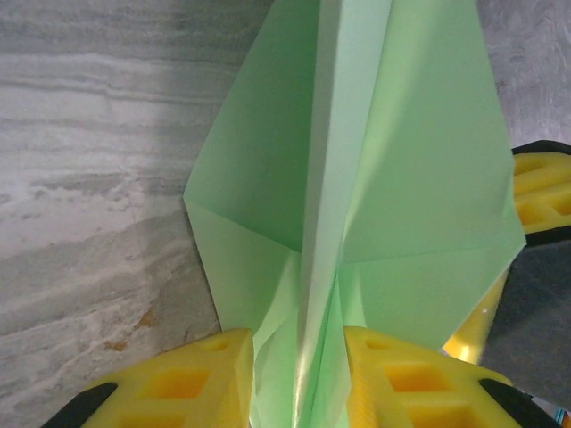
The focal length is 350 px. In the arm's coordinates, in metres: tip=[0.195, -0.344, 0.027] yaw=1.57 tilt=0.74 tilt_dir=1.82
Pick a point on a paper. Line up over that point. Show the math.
Paper: pixel (350, 198)
Spot straight below the gripper: (294, 346)
Error right in the picture: about 0.006 m
Error up in the picture: about 0.041 m
Picture right, in the arm's axes = (cos(yaw), sin(yaw)) = (cos(1.57), sin(1.57)) = (0.001, 1.000)
Picture up, in the arm's axes = (-sin(yaw), cos(yaw)) = (-1.000, 0.001)
Move = error right * picture right + error up * picture up = 0.006 * (0.001, 1.000) + 0.041 * (-1.000, 0.001) = (-0.041, 0.006) m
Goal = tip + move = (0.195, -0.344) + (-0.041, 0.006) = (0.154, -0.338) m
Length of the move = sqrt((-0.041)^2 + 0.006^2) = 0.041 m
Already lined up (within 0.02 m)? 0.041 >= 0.02, so no
